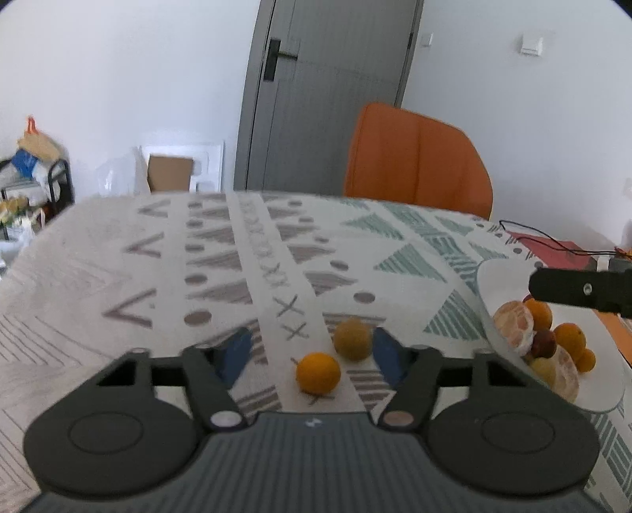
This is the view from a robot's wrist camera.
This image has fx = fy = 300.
measured depth of the plate at pixel <502, 276> ... 0.26 m
distance from camera to the desk at pixel <99, 245> ... 0.23 m
estimated depth of the surface at <110, 300> ... 0.18 m
nearer the camera, the surface at <336, 125> or the table at pixel <119, 245> ... The table at pixel <119, 245>
